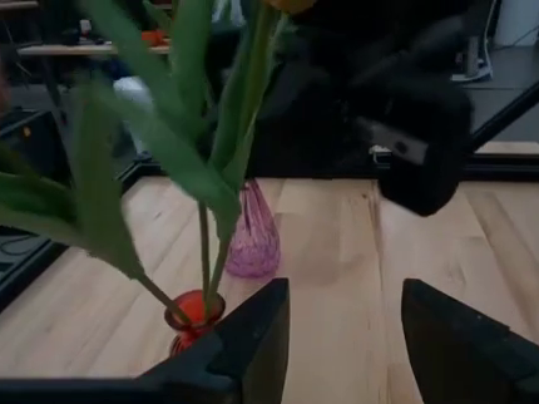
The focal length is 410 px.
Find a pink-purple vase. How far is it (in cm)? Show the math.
Position in the image: (255, 250)
Endpoints: (249, 277), (265, 200)
Apparent size = √((265 − 249)² + (277 − 200)²) = 79 px
Physical size ≈ 8.8 cm
Distance = focal length × physical size / apparent size = 410 × 8.8 / 79 = 45.7 cm
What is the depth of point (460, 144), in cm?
17.5
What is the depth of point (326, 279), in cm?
45.2
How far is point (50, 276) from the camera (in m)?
0.463
